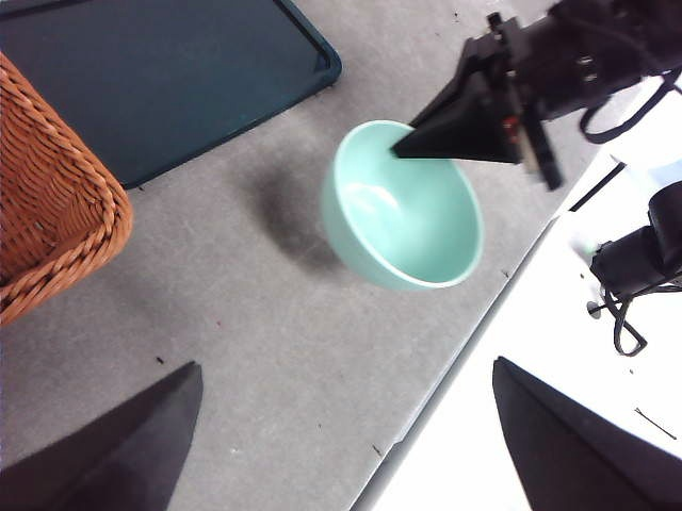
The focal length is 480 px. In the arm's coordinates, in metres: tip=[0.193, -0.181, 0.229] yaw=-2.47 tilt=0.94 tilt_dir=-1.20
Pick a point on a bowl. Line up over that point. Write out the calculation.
Bowl: pixel (405, 218)
Where the gripper would land: (219, 469)
Offset right in the picture ≈ 0.114 m
Offset up in the picture ≈ 0.182 m
Picture right, in the arm's axes = (cos(yaw), sin(yaw)) = (cos(-2.47), sin(-2.47)) = (-0.783, -0.622)
Picture up, in the arm's axes = (-sin(yaw), cos(yaw)) = (0.622, -0.783)
Move = offset right × picture right + offset up × picture up = 0.114 × (-0.783, -0.622) + 0.182 × (0.622, -0.783) = (0.024, -0.213) m
Target = tip + move = (0.193, -0.181) + (0.024, -0.213) = (0.217, -0.394) m
Distance to move = √(0.024² + (-0.213)²) = 0.214 m
Lined up before moving (within 0.02 m)? 0.214 ≥ 0.02, so no
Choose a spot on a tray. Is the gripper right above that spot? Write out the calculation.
Tray: pixel (161, 75)
Where the gripper would land: (219, 469)
Offset right in the picture ≈ -0.085 m
Offset up in the picture ≈ 0.281 m
Picture right, in the arm's axes = (cos(yaw), sin(yaw)) = (cos(-2.47), sin(-2.47)) = (-0.783, -0.622)
Picture up, in the arm's axes = (-sin(yaw), cos(yaw)) = (0.622, -0.783)
Move = offset right × picture right + offset up × picture up = -0.085 × (-0.783, -0.622) + 0.281 × (0.622, -0.783) = (0.241, -0.167) m
Target = tip + move = (0.193, -0.181) + (0.241, -0.167) = (0.434, -0.348) m
Distance to move = √(0.241² + (-0.167)²) = 0.293 m
Lined up (within 0.02 m)? 0.293 ≥ 0.02, so no
